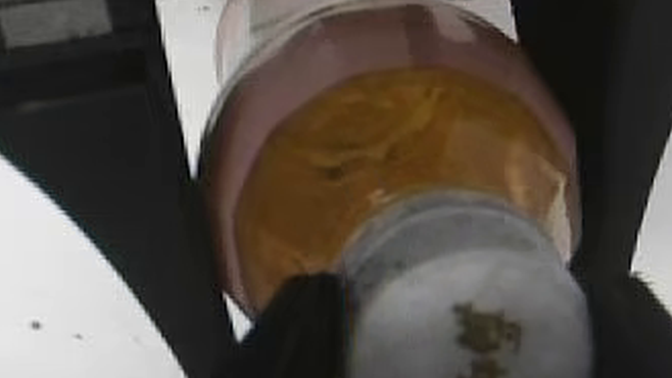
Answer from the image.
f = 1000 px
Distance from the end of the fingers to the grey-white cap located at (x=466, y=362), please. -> 0.017 metres
